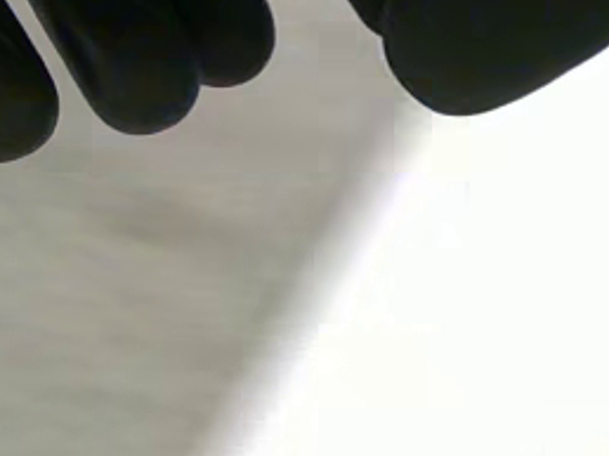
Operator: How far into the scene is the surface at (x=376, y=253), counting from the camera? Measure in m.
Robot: 0.517
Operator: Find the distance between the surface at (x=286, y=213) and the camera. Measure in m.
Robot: 0.568
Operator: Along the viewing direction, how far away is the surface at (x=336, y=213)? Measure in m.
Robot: 0.584
